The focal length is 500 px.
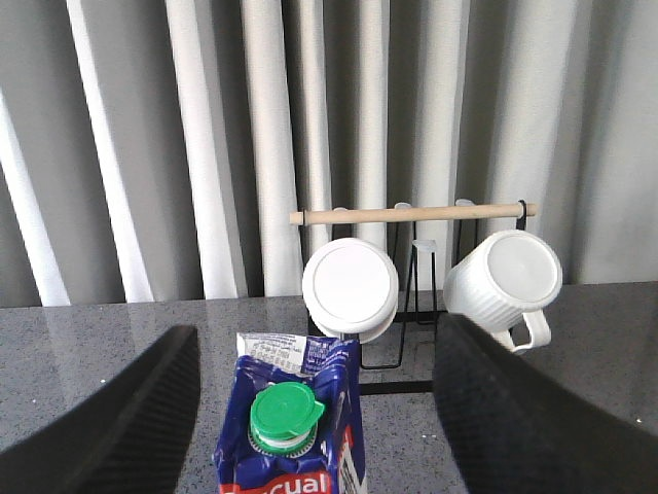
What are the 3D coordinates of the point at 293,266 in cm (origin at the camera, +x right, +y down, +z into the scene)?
(-4.8, 5.5, 66.8)

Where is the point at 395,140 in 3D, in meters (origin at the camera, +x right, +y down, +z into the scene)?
(0.081, -0.104, 0.625)

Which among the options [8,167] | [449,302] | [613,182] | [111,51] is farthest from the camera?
[613,182]

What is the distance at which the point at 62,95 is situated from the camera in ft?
1.971

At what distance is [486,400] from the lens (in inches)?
3.47

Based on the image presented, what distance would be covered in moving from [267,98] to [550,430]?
20.95 inches

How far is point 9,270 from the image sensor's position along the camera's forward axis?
701 millimetres

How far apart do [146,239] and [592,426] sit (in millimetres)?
637

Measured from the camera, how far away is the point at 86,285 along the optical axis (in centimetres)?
68.9

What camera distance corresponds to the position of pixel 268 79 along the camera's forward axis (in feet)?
1.823

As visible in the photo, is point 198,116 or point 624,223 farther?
point 624,223

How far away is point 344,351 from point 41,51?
529 millimetres

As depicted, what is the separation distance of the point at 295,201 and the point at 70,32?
32.3 centimetres

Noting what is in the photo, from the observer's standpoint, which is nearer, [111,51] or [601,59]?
[111,51]

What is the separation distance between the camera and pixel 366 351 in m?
0.566

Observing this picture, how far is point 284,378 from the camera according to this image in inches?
9.82

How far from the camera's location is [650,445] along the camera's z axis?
68mm

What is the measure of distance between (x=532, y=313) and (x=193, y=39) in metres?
0.430

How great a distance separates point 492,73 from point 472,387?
588mm

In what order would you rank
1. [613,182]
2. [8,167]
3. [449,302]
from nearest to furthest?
[449,302] < [8,167] < [613,182]

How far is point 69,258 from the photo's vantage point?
664 millimetres

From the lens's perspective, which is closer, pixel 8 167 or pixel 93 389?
pixel 93 389

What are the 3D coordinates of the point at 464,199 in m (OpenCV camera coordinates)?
(0.176, -0.033, 0.662)
